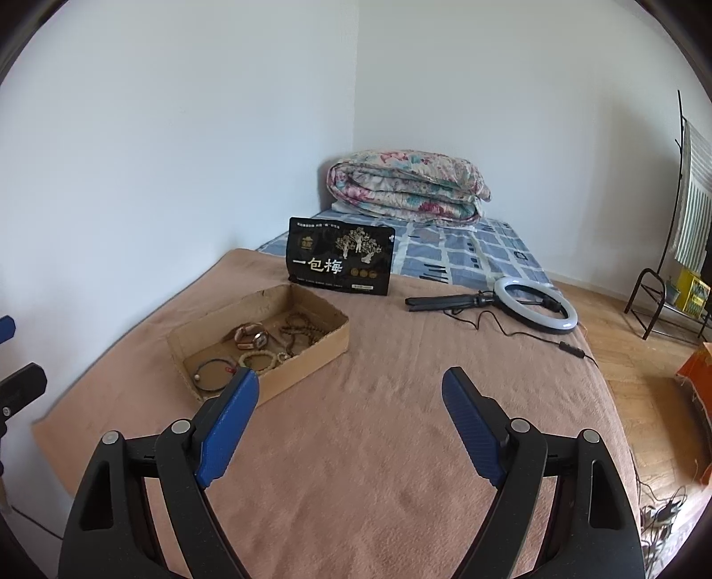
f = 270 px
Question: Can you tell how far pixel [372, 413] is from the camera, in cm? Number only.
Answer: 34.2

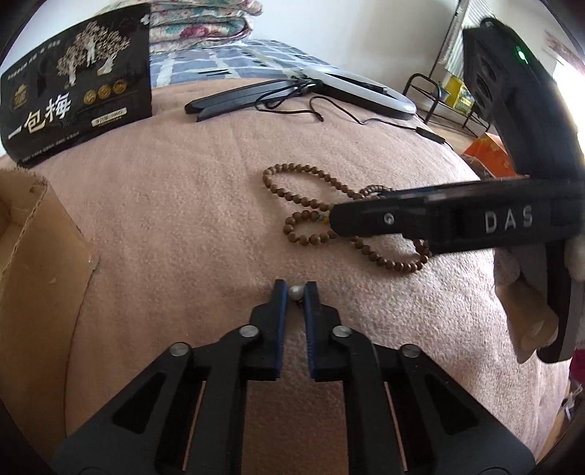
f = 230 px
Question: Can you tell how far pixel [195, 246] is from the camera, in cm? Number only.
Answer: 12.2

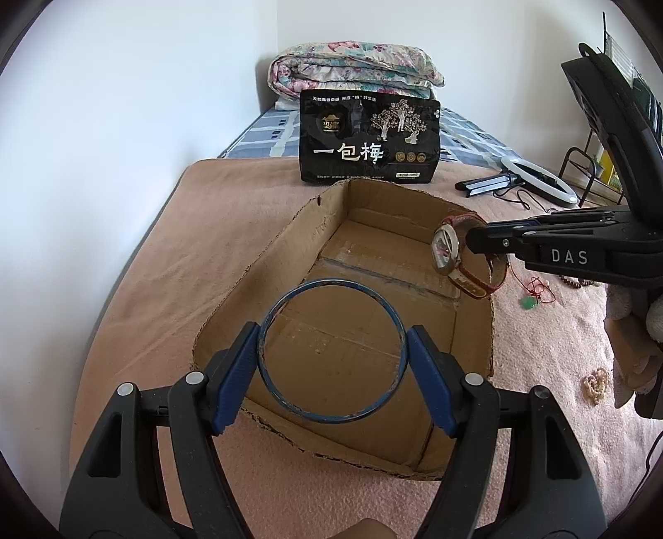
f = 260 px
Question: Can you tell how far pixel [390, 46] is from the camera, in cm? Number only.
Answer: 73.6

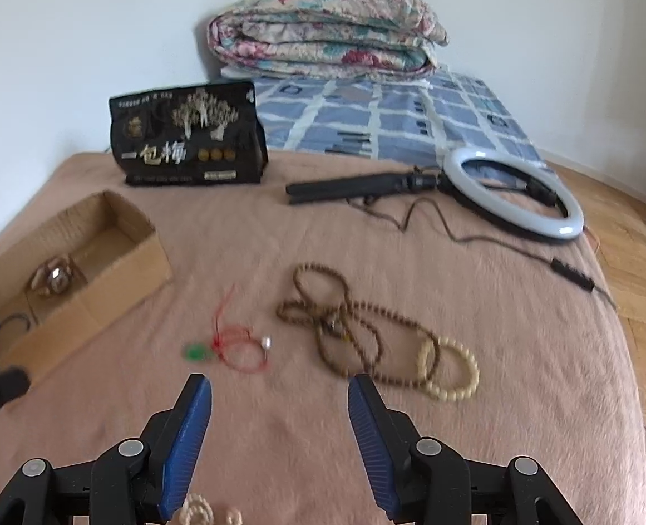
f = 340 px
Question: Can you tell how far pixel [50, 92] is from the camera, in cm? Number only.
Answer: 46.7

